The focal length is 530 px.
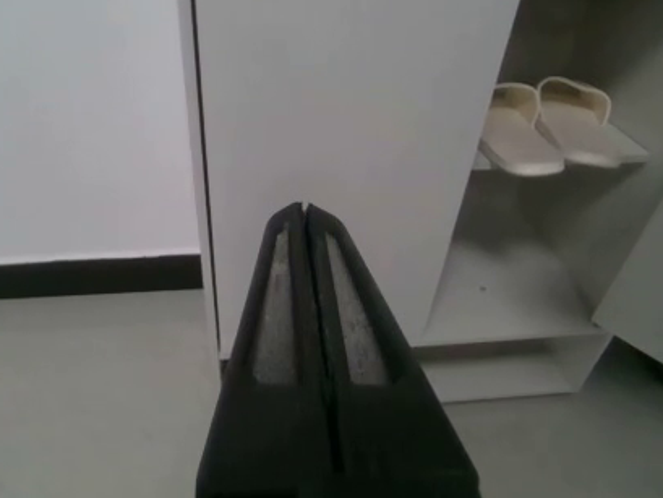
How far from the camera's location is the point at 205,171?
0.413 m

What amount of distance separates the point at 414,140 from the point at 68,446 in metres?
0.540

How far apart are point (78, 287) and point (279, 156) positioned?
0.510m

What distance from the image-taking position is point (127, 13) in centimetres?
56.4

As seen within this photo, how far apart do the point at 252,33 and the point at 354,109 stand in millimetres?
100

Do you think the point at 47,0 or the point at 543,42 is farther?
the point at 543,42

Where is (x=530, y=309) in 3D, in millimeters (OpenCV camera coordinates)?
(239, 73, 683)

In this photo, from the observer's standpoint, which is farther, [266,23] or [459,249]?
[459,249]

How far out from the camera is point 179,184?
0.713m

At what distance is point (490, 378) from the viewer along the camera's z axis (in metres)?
0.735

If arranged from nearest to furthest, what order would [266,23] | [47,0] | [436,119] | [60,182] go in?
[266,23] < [436,119] < [47,0] < [60,182]

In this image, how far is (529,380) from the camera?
2.444 feet

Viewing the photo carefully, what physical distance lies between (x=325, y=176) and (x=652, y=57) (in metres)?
0.377

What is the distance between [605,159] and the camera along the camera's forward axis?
54.3 cm

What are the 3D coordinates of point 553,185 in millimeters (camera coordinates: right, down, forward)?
(292, -85, 752)

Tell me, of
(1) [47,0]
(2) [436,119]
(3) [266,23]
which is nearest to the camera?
(3) [266,23]

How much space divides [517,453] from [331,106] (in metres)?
0.509

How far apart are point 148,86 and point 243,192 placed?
282mm

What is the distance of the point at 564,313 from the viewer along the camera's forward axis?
2.233ft

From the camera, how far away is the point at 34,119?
2.012 ft

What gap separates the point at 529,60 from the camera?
0.703 meters

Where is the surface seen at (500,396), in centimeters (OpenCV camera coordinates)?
(21.8, 19.5, 73.5)

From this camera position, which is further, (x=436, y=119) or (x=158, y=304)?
(x=158, y=304)
